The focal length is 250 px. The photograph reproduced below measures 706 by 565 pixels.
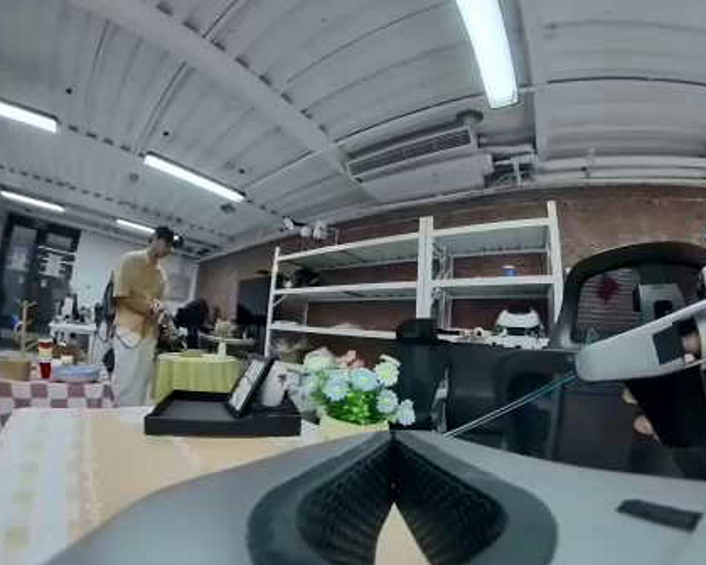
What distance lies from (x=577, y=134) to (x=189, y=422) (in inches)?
120.79

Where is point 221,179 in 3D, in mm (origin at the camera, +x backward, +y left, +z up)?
(-3257, 1792, 1403)

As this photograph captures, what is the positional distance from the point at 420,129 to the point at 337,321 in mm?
2291

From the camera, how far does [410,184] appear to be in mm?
2522

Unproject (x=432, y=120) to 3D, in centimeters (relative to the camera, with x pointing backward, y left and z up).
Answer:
(-201.8, -65.9, 145.6)

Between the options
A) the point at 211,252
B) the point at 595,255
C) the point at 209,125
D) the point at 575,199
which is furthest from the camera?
the point at 211,252

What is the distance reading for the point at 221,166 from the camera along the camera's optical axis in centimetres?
295.5

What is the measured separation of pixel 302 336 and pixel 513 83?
10.049 feet

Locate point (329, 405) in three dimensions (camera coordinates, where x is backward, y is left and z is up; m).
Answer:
(-0.379, 0.041, -0.195)

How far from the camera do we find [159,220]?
4484 mm

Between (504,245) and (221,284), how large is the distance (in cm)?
528.2

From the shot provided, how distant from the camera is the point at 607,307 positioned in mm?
292

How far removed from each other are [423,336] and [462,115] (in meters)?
1.516

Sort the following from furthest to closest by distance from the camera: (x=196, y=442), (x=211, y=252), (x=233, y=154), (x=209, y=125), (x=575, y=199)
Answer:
(x=211, y=252) > (x=233, y=154) > (x=209, y=125) > (x=575, y=199) > (x=196, y=442)

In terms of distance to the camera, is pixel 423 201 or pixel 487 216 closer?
pixel 487 216

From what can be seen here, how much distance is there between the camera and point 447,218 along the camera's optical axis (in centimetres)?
260.4

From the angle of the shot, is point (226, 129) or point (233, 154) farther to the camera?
point (233, 154)

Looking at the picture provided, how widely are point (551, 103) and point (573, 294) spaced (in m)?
2.202

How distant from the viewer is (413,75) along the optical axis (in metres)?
1.610

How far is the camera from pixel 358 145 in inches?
99.06

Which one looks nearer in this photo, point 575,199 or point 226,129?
point 575,199

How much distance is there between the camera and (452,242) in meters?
2.103

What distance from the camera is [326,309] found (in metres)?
3.296
